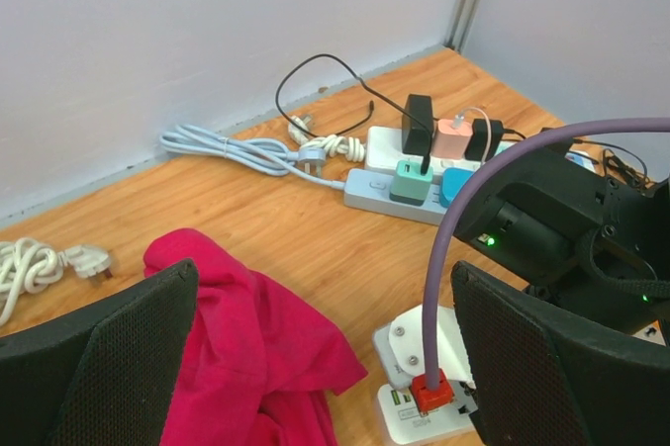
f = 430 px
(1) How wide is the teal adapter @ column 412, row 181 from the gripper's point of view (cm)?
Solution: About 4.2 centimetres.
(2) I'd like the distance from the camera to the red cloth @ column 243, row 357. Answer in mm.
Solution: About 315 millimetres.
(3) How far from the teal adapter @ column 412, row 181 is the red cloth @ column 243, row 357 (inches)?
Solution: About 10.4 inches.
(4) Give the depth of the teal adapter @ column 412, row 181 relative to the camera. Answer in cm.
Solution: About 47.3 centimetres.
